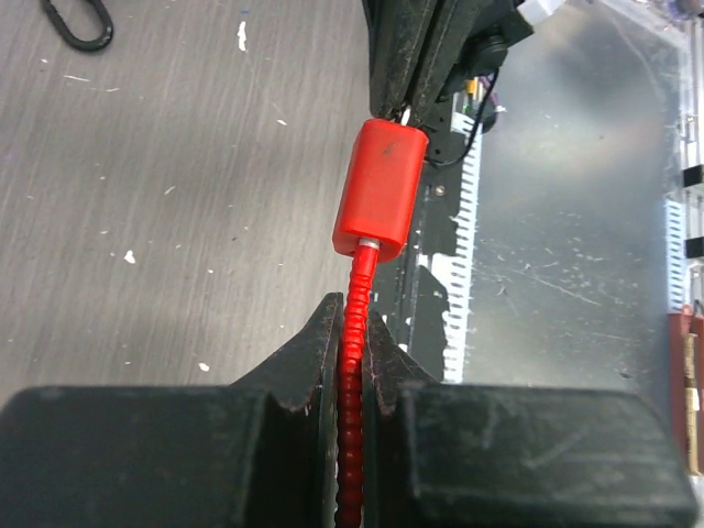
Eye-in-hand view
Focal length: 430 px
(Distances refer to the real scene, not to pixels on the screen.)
Distance between point (557, 130) and point (391, 371) please
Best guess: 57.6 cm.
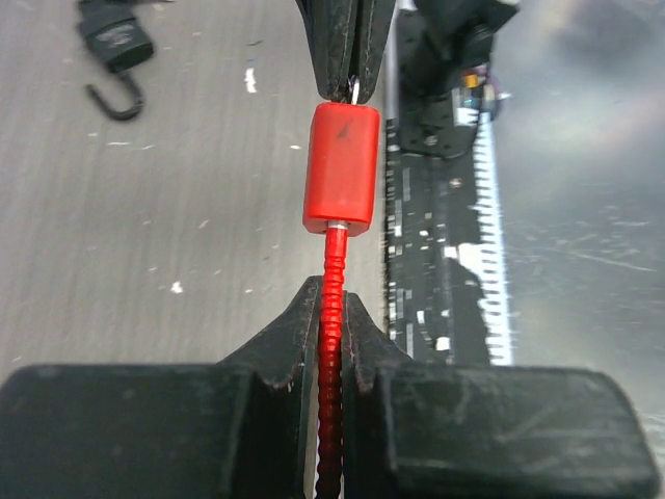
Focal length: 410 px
Distance between point (570, 297) and point (237, 211) please
Best guess: 36.9 cm.
